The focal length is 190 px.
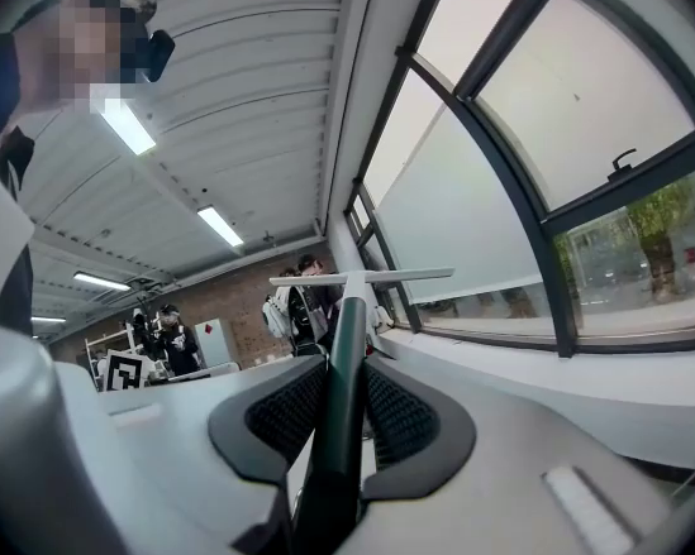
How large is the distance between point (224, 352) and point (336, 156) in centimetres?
351.6

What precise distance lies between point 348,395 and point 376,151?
2.267m

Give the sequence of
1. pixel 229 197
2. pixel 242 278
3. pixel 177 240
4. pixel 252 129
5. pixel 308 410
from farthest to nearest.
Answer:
pixel 242 278
pixel 177 240
pixel 229 197
pixel 252 129
pixel 308 410

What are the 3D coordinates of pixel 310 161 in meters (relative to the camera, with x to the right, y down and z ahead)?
(-0.468, -1.461, 2.162)

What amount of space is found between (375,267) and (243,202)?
2.170 metres

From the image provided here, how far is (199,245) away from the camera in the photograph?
2845 mm

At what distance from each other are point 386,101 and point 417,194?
88.2cm

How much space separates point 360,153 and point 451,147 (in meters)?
1.237

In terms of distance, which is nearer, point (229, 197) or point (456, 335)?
point (456, 335)

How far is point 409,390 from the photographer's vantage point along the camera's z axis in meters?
0.069

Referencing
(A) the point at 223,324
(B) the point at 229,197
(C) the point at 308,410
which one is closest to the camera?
(C) the point at 308,410

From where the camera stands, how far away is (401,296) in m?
2.243

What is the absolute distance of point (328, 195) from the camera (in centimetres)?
277.2

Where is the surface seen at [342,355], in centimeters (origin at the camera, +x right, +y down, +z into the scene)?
(-0.3, 4.6, 10.8)

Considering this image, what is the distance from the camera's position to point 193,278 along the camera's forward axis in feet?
10.782

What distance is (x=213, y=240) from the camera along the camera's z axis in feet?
9.527

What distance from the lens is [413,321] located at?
2.180m

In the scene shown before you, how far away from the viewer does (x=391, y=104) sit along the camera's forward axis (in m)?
1.274

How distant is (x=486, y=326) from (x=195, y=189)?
10.651 feet

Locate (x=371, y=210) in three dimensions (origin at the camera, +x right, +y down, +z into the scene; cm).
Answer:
(30.2, -84.6, 232.4)

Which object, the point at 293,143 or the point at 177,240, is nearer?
the point at 293,143

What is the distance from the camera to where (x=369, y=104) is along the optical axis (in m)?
1.306

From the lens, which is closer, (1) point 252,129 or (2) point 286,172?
(1) point 252,129
